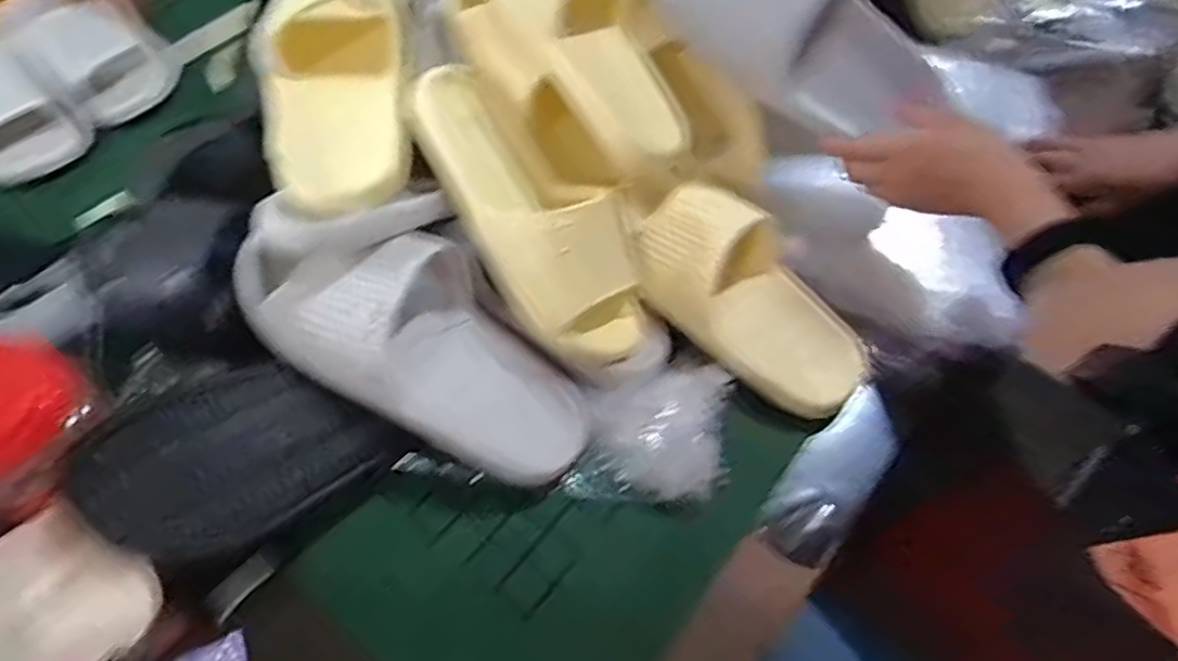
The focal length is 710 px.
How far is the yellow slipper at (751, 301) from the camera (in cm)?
56.4
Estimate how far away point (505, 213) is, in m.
0.49
